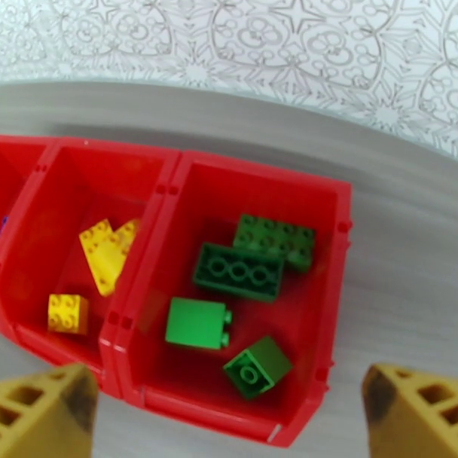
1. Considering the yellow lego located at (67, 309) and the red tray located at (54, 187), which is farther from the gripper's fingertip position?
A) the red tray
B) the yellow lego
A
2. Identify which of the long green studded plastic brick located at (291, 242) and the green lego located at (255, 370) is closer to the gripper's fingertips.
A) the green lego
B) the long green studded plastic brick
A
